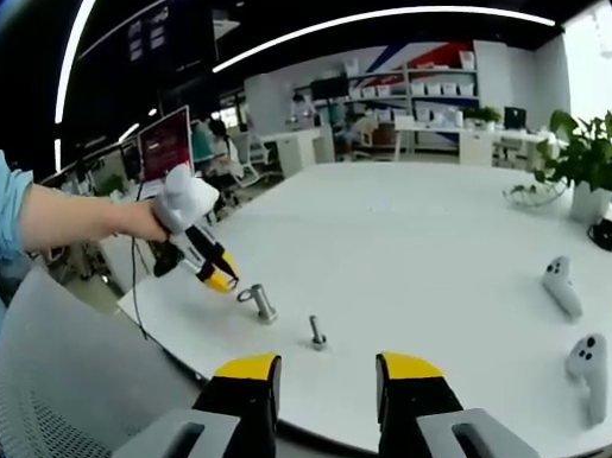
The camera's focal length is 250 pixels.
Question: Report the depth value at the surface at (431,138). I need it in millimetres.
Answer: 4634

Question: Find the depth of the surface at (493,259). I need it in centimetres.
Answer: 39.3

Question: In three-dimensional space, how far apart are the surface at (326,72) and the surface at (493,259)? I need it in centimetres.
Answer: 587.9

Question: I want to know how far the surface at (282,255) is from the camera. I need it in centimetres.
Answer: 56.4

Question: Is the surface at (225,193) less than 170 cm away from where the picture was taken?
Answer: No

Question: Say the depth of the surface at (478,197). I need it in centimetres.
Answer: 65.2

